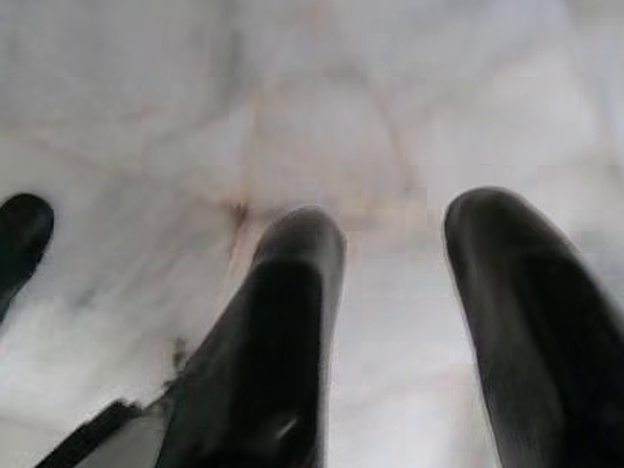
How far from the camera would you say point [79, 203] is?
About 662 millimetres.
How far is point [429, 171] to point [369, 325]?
205 millimetres or so.
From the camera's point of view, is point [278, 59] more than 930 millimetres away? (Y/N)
N.
